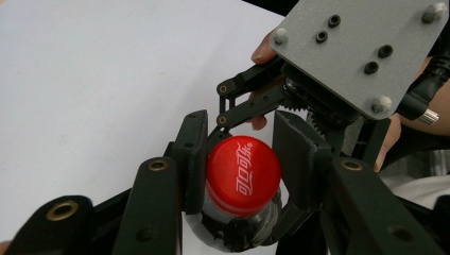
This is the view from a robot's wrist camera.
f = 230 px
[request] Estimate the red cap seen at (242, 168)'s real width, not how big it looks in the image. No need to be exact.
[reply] About 32 mm.
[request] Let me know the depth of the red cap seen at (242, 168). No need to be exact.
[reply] About 94 mm.
